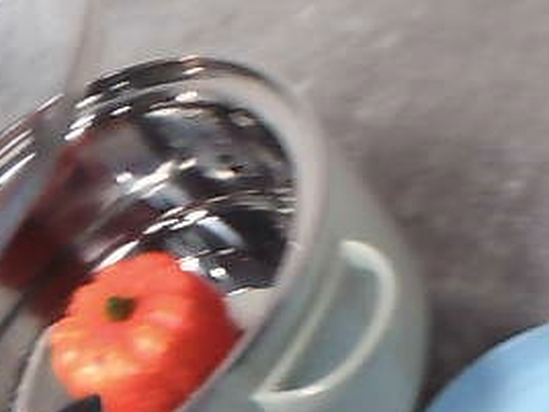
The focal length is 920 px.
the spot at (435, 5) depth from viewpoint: 615 millimeters.
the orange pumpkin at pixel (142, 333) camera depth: 393 millimeters.
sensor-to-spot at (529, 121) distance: 509 millimeters.
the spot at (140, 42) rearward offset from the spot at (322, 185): 415 millimeters.
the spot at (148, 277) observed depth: 414 millimeters.
